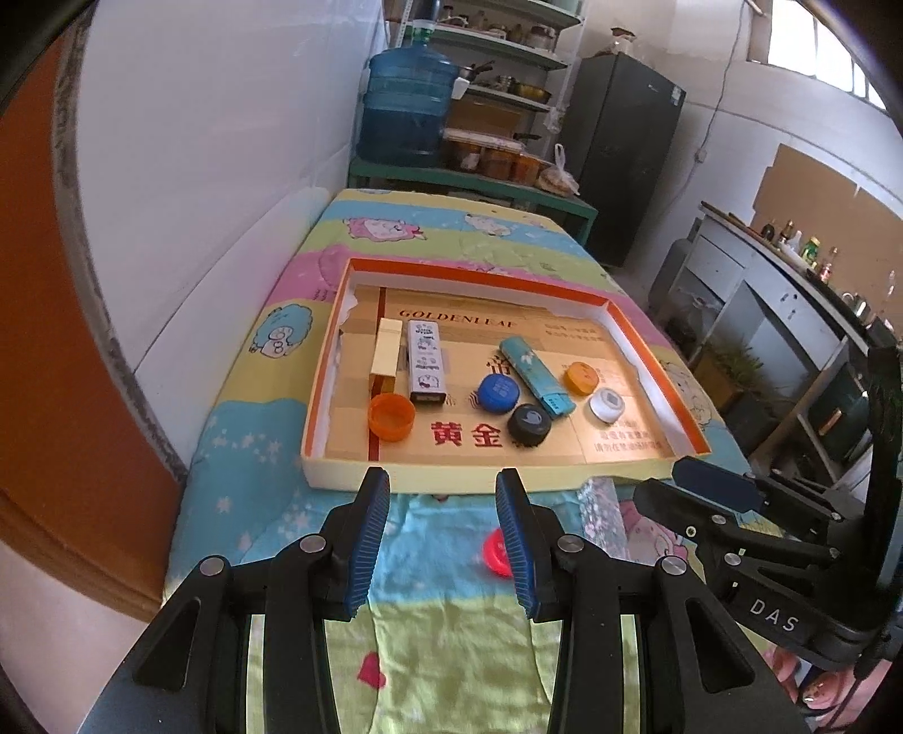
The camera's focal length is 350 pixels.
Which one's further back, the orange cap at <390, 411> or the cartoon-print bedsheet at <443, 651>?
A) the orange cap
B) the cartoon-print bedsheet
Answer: A)
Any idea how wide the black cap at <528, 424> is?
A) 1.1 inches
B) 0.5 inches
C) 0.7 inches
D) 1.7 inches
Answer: A)
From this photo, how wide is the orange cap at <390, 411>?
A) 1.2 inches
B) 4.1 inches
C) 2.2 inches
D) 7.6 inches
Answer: A)
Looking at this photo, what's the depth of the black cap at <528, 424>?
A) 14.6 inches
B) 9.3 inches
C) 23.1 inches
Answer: B)
